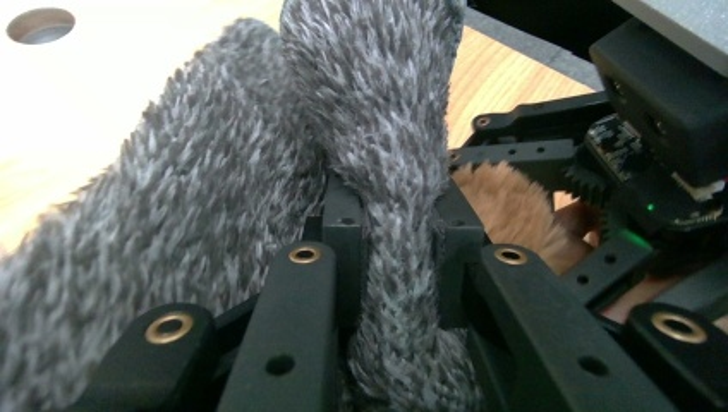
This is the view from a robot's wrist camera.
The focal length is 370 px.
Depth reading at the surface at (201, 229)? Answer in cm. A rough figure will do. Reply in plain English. Roughly 10 cm from the viewpoint.
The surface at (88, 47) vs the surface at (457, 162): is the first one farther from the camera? Yes
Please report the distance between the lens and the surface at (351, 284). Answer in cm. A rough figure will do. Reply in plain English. 8 cm, roughly.
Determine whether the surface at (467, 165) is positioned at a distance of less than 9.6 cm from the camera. No
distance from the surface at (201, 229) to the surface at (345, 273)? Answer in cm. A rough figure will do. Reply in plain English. It comes to 4 cm.
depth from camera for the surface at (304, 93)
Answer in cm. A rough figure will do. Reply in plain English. 9 cm from the camera.
